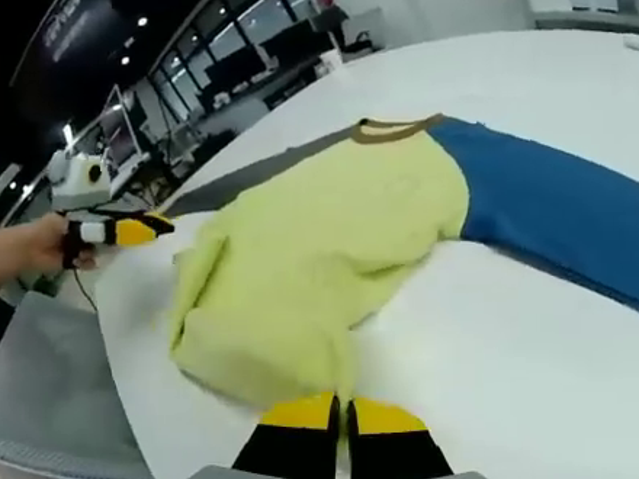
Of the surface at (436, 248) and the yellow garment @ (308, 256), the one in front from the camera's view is the surface at (436, 248).
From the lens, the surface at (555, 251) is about 14.9 cm away.
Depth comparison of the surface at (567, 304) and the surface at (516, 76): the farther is the surface at (516, 76).
